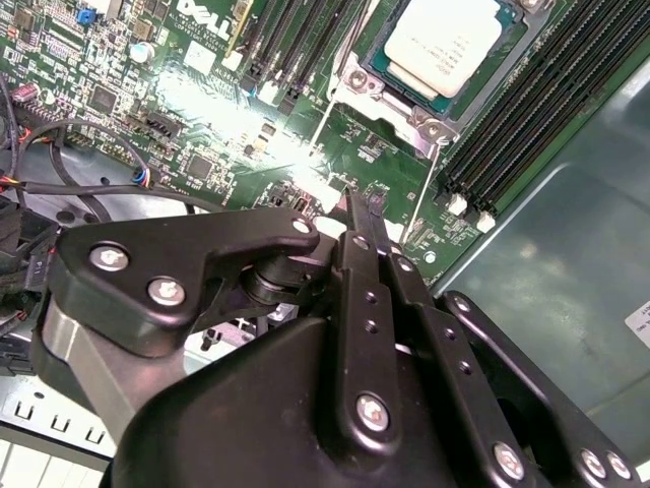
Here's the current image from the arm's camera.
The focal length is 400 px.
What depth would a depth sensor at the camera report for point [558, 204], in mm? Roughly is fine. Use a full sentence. The depth of point [558, 204] is 203 mm.
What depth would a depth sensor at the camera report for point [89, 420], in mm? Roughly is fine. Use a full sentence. The depth of point [89, 420] is 214 mm.
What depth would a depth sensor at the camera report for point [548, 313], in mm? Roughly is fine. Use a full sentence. The depth of point [548, 313] is 177 mm.
